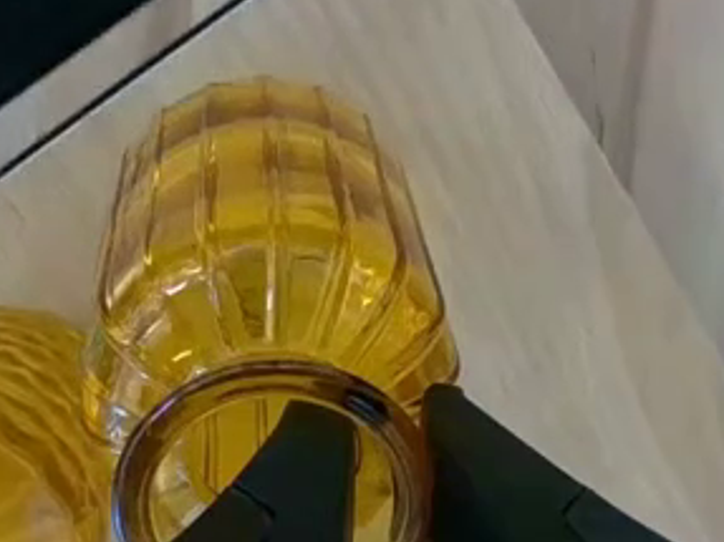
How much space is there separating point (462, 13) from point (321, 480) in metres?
0.15

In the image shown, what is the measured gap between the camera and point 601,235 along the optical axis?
0.22 meters

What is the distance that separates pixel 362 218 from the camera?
112mm

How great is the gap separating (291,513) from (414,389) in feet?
0.12

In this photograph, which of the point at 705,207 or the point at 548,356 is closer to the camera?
the point at 548,356

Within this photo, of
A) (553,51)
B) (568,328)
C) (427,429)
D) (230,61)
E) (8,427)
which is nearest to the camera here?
(427,429)

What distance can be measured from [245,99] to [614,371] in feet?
0.42

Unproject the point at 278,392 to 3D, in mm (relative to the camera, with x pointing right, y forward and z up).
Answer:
(-10, 96, -14)

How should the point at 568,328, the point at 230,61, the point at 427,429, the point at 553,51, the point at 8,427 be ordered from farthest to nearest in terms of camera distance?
the point at 553,51 > the point at 568,328 > the point at 230,61 > the point at 8,427 > the point at 427,429

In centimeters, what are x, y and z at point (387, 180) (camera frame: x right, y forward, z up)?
(0.4, 13.7, 1.5)

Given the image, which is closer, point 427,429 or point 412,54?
point 427,429

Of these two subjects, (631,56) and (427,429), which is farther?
(631,56)

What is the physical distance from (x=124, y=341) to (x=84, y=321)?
113 mm

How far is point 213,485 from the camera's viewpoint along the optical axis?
9.8 centimetres

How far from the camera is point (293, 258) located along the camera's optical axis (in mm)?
103

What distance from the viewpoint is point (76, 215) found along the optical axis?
201 millimetres

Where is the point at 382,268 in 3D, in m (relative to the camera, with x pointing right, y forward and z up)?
(0.002, 0.106, 0.000)

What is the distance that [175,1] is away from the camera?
23.5 centimetres

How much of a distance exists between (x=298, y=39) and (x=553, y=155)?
0.07m

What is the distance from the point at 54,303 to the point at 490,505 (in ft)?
0.52

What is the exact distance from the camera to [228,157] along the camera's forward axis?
0.410ft

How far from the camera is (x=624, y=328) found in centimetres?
22.7

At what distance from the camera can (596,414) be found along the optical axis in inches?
9.10
